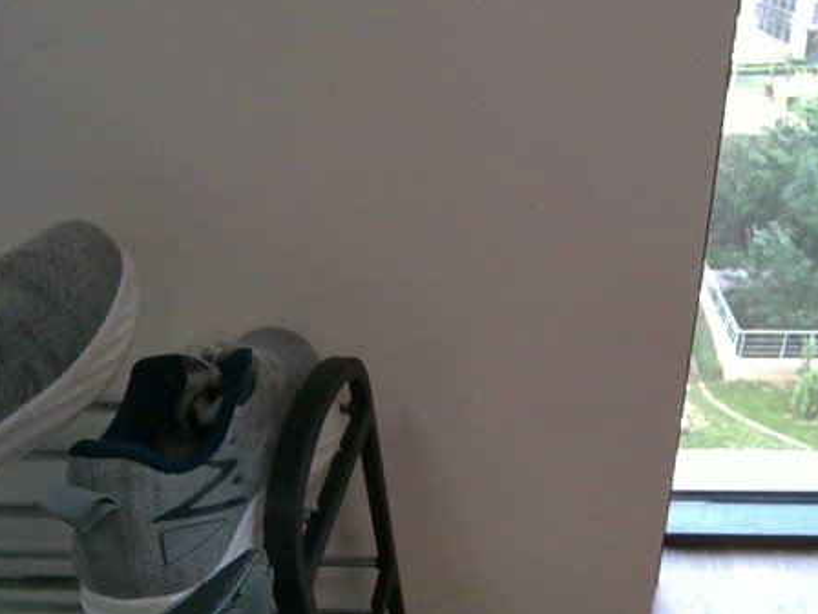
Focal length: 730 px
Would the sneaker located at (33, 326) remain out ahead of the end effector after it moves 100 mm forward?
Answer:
Yes.
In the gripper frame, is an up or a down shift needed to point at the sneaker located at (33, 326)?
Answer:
Down.
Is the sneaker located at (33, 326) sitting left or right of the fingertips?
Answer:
left
